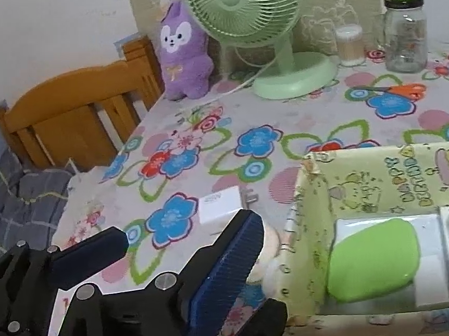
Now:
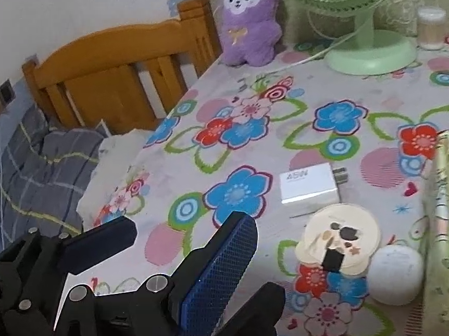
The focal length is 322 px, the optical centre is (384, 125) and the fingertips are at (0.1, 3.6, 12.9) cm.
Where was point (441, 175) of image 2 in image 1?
[295, 192]
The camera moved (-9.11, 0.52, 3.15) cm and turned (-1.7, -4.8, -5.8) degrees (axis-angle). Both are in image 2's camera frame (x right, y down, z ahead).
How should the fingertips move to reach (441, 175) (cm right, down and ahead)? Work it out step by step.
Same point in image 1: (295, 192)
Lens distortion: small
Corrected for the turn = (295, 192) rotated by (1.7, 4.8, 5.8) degrees = (318, 173)
Shift in x = 318 - 441 = -123 px
Pixels from centre = 318 - 384 = -66 px
Depth = (focal length * move right - pixels from centre * move ahead) / shift = (322 * (-9.11) - (-66) * 3.15) / (-123) = (-2933.42 - (-207.9)) / (-123) = -2725.52 / (-123) = 22.2 cm
Right of the camera ~ 4.1 cm
Down from the camera ~ 3.5 cm
Offset = (right, down, depth) - fingertips = (4.1, 3.5, 22.2) - (0.1, 3.6, 12.9) = (4.0, -0.1, 9.3) cm
Would the fingertips close on that exact spot? no
